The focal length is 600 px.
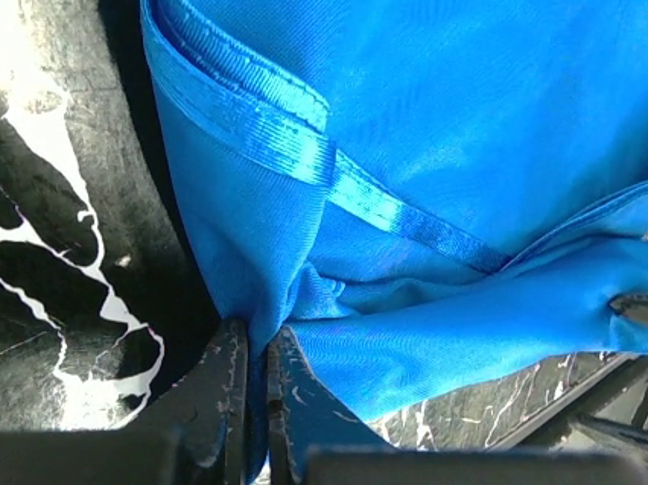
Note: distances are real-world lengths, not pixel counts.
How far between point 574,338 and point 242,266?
0.145m

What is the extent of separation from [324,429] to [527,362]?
0.144 meters

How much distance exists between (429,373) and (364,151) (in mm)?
70

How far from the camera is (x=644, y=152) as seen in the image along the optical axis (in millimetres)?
249

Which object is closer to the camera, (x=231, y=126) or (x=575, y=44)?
(x=231, y=126)

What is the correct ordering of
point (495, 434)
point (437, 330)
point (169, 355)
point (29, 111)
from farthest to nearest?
point (495, 434), point (437, 330), point (169, 355), point (29, 111)

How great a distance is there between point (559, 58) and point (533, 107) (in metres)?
0.017

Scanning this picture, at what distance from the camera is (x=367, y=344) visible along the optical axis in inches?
6.48

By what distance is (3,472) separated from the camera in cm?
3.1

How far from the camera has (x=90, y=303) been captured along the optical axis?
0.122 meters

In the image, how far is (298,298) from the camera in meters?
0.155

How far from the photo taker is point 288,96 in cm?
11.3

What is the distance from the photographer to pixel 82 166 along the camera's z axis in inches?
4.33

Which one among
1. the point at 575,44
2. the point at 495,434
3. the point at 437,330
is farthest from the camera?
the point at 495,434

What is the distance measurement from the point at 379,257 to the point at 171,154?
0.251ft

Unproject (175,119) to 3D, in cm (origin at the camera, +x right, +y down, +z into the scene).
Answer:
(-2.8, -2.3, 11.1)

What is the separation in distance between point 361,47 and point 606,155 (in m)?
0.138

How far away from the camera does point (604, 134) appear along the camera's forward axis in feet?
0.766

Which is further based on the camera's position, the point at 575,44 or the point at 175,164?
the point at 575,44

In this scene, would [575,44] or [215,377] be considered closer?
[215,377]

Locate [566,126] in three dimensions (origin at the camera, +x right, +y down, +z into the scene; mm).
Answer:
(84, -40, 216)

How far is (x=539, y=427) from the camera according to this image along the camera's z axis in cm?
33.6

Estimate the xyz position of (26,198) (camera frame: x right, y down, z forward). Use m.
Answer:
(-0.055, -0.008, 0.105)
